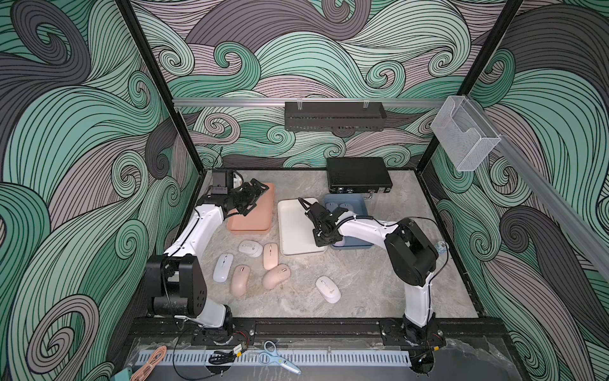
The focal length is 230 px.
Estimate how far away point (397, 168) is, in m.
1.256
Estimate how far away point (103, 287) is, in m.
0.664
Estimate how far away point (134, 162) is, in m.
0.792
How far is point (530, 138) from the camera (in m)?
0.682
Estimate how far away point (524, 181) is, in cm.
66.0
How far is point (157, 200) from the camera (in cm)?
91.1
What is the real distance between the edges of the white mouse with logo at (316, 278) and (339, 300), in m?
0.107
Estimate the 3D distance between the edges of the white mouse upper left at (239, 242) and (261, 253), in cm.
11.0
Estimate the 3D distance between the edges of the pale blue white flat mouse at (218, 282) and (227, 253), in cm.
10.6
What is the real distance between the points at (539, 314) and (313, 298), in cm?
65.6
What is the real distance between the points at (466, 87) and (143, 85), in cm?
122.3
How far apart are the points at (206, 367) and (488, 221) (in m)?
1.063
